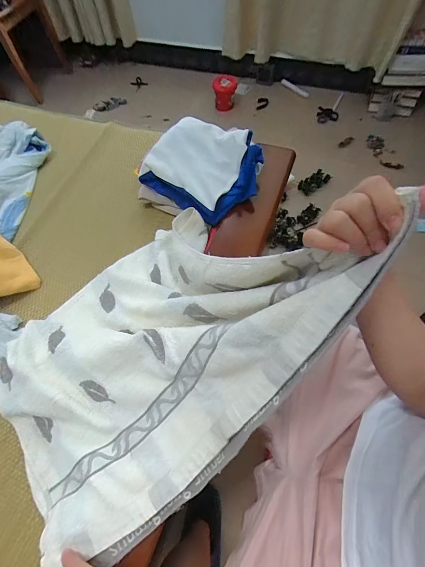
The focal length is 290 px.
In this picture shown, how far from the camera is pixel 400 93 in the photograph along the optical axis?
1485 mm

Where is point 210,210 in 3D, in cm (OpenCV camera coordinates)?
(-0.5, -16.6, 67.9)

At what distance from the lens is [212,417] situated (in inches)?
16.18

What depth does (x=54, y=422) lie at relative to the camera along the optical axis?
49.9cm

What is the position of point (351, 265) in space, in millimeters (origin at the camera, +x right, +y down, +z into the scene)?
(124, -15, 267)

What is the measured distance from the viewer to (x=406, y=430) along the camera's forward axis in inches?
14.21

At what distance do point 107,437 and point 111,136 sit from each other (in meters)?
0.830

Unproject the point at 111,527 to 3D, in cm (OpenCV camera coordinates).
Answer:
(-14.8, 35.9, 40.1)

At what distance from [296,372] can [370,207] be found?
171 mm

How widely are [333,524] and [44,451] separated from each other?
0.472 meters

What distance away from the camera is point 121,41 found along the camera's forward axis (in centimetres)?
176.5

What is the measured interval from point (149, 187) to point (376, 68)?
1.559 metres

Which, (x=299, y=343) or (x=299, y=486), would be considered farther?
(x=299, y=486)

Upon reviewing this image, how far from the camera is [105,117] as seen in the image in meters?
1.742

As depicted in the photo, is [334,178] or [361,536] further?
[334,178]

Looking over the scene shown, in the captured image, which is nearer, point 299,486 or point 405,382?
point 405,382

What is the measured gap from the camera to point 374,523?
12.59 inches

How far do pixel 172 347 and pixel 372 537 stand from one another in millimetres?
332

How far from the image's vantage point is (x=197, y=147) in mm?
708

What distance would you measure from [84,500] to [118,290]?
37.9 cm

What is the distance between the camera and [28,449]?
0.490 m

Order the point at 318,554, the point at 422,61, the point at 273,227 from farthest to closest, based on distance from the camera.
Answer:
the point at 422,61 → the point at 273,227 → the point at 318,554

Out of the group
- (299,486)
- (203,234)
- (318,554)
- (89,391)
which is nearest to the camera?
(318,554)
